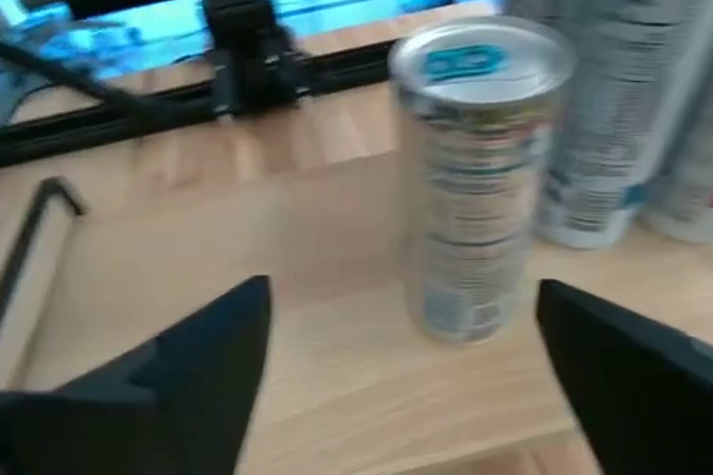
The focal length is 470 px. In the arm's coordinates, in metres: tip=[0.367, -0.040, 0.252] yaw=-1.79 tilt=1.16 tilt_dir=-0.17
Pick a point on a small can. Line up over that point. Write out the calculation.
Small can: pixel (481, 70)
Where the gripper would land: (427, 461)
Gap right in the picture ≈ 0.024 m
Gap up in the picture ≈ 0.065 m
Picture right, in the arm's axes = (cos(yaw), sin(yaw)) = (cos(-1.79), sin(-1.79)) = (-0.217, -0.976)
Picture up, in the arm's axes = (-sin(yaw), cos(yaw)) = (0.976, -0.217)
Move = gap right × picture right + gap up × picture up = 0.024 × (-0.217, -0.976) + 0.065 × (0.976, -0.217) = (0.058, -0.038) m
Target = tip + move = (0.367, -0.040) + (0.058, -0.038) = (0.425, -0.078) m
Distance to move = √(0.058² + (-0.038)²) = 0.069 m
Already lined up (within 0.02 m)? 0.069 ≥ 0.02, so no
